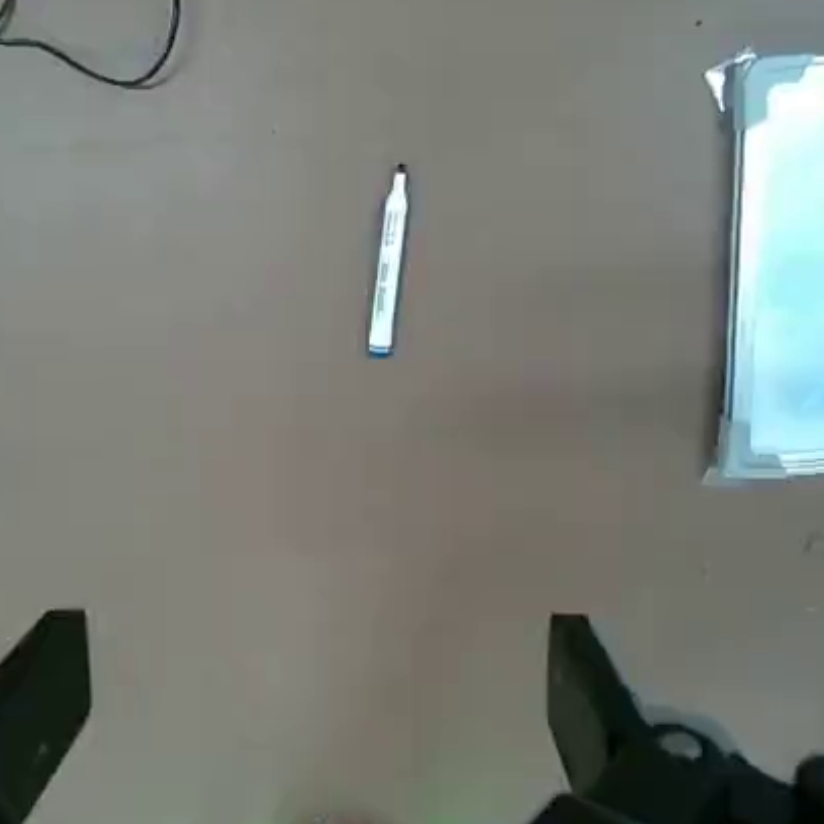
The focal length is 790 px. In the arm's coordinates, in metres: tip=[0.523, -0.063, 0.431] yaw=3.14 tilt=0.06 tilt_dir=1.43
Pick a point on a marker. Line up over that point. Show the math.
Marker: at (394, 208)
Spot straight below the gripper: (368, 329)
Offset right in the picture ≈ 0.019 m
Offset up in the picture ≈ 0.087 m
Picture right, in the arm's axes = (cos(yaw), sin(yaw)) = (cos(3.14), sin(3.14)) = (-1.000, 0.002)
Picture up, in the arm's axes = (-sin(yaw), cos(yaw)) = (-0.002, -1.000)
Move = offset right × picture right + offset up × picture up = 0.019 × (-1.000, 0.002) + 0.087 × (-0.002, -1.000) = (-0.019, -0.087) m
Target = tip + move = (0.523, -0.063) + (-0.019, -0.087) = (0.504, -0.150) m
Distance to move = √((-0.019)² + (-0.087)²) = 0.089 m
Lined up to begin with (within 0.02 m)? 0.089 ≥ 0.02, so no
